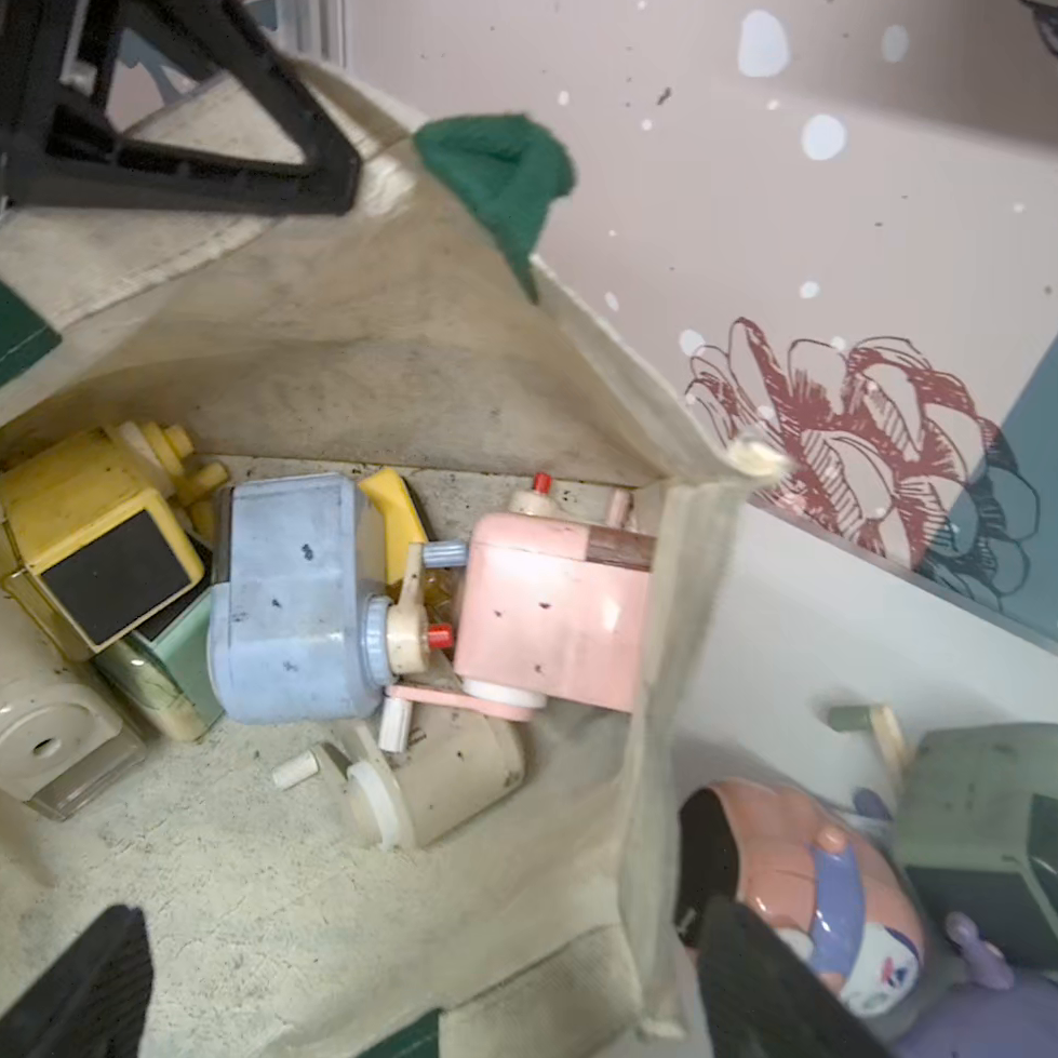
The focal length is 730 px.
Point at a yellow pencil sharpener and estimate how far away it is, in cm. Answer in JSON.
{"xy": [92, 517], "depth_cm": 26.1}
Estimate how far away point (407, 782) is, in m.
0.296
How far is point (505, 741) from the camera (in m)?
0.311
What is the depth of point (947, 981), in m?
0.261
